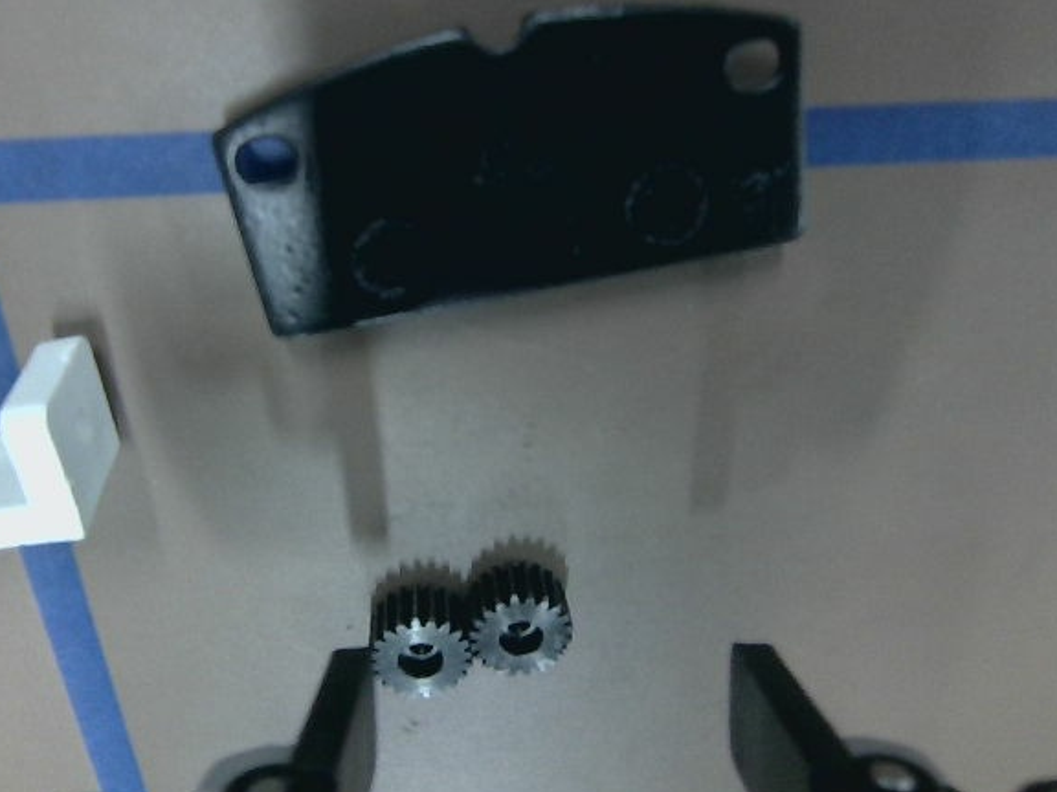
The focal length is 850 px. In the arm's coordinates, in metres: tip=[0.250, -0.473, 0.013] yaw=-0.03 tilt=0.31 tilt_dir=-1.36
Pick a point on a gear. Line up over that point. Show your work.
Gear: at (522, 624)
Where the gripper would land: (539, 633)
Error right in the picture ≈ -0.003 m
Error up in the picture ≈ 0.000 m
Picture right, in the arm's axes = (cos(yaw), sin(yaw)) = (cos(-0.03), sin(-0.03)) = (1.000, -0.030)
Picture up, in the arm's axes = (-sin(yaw), cos(yaw)) = (0.030, 1.000)
Move = error right × picture right + error up × picture up = -0.003 × (1.000, -0.030) + 0.000 × (0.030, 1.000) = (-0.003, 0.000) m
Target = tip + move = (0.250, -0.473) + (-0.003, 0.000) = (0.247, -0.473) m
Length of the move = √((-0.003)² + 0.000²) = 0.003 m
Lined up already (within 0.02 m)? 0.003 < 0.02, so yes
